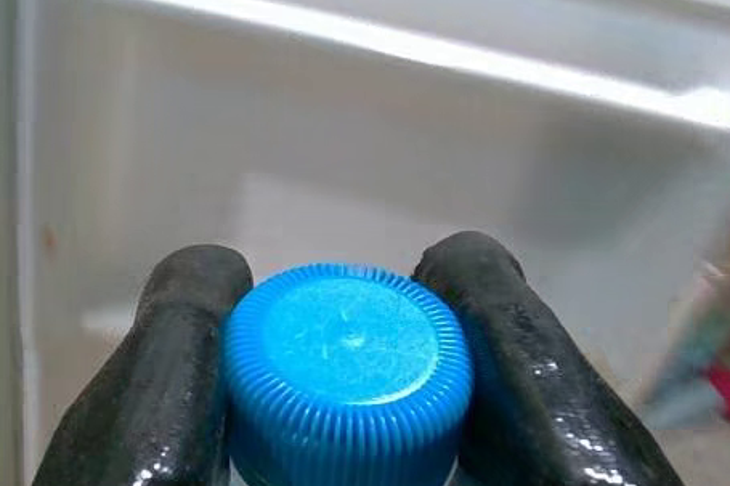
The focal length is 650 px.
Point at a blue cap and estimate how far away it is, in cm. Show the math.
Location: (348, 363)
Opposite edges: (230, 396), (469, 396)
Apparent size = 469 - 230 = 239 px
Physical size: about 2.6 cm
Distance from the camera = focal length * physical size / apparent size = 650 * 2.6 / 239 = 7.1 cm
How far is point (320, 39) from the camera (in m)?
0.331
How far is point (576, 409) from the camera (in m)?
0.062
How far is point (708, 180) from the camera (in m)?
0.318
